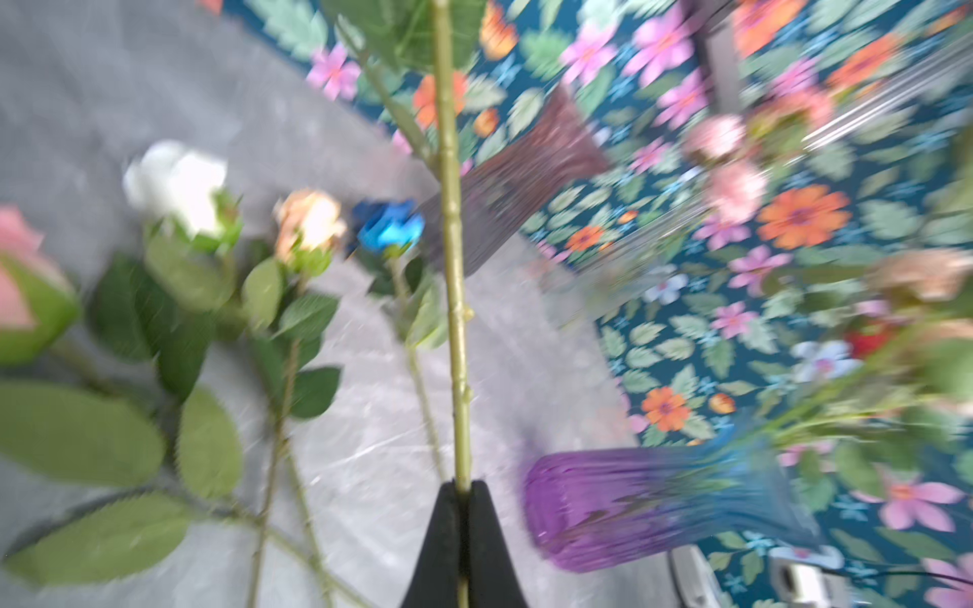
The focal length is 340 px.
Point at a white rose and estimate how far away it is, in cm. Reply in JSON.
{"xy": [170, 182], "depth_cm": 19.1}
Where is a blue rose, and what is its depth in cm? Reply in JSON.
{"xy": [390, 224], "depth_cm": 30.1}
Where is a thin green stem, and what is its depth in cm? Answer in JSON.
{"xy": [393, 262], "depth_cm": 32.3}
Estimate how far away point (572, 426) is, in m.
0.521
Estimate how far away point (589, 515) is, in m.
0.320
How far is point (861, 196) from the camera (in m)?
0.617
